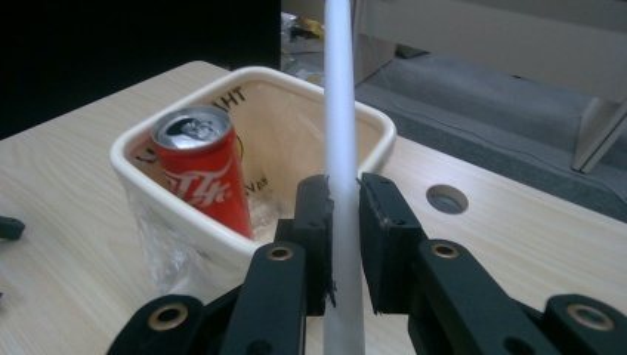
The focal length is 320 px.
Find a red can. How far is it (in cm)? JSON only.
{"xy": [194, 136], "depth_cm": 21.7}
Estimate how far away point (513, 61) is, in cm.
133.4
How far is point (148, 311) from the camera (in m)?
0.057
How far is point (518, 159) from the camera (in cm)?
145.6
